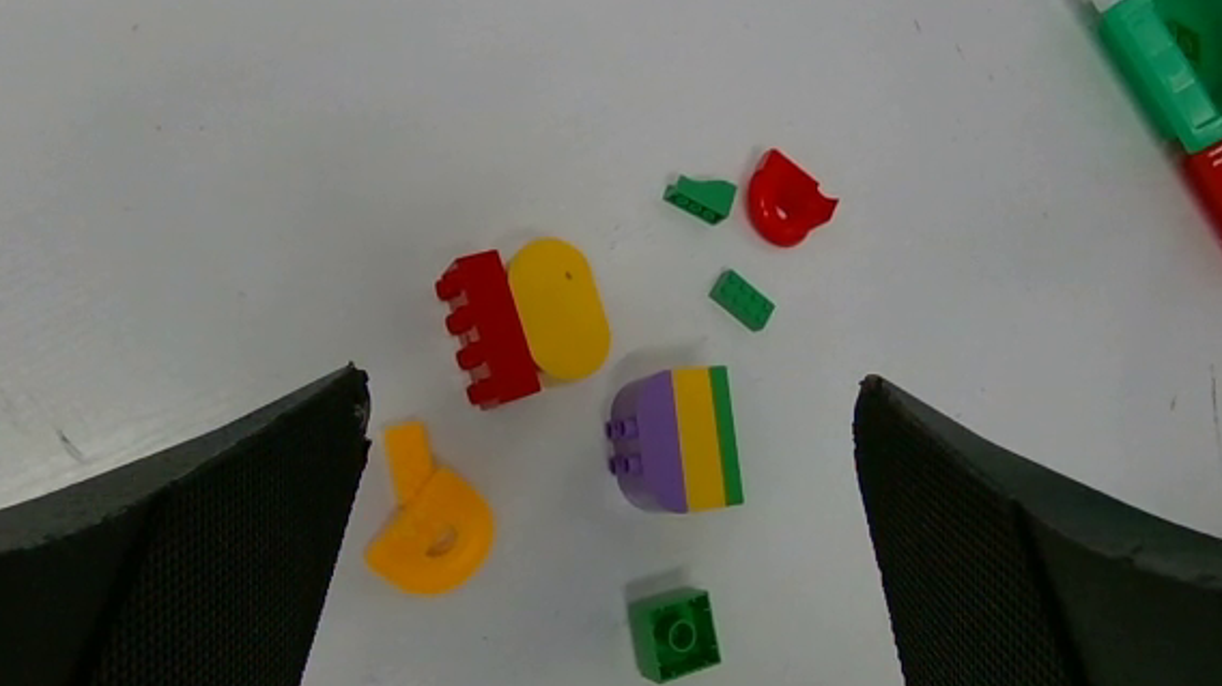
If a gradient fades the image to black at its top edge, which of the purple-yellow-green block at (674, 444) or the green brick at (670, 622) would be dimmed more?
The purple-yellow-green block.
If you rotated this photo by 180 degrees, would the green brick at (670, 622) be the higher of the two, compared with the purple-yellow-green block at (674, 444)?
Yes.
